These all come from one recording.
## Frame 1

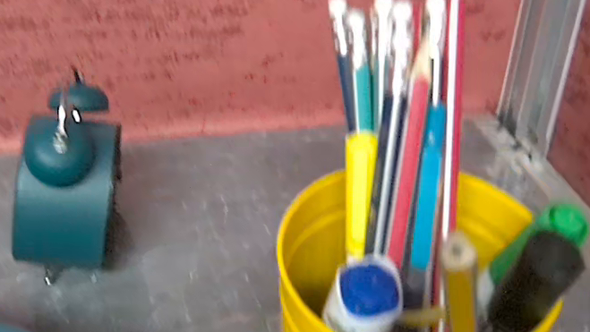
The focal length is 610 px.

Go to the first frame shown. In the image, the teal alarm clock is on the left.
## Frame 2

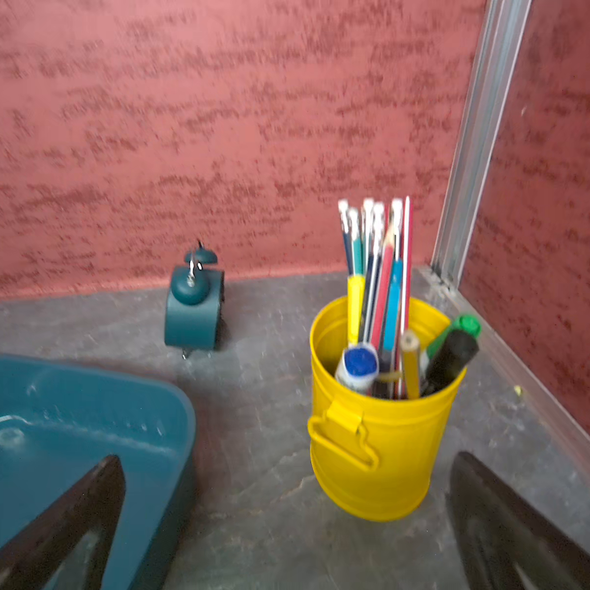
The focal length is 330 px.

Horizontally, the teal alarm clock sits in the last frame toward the left.
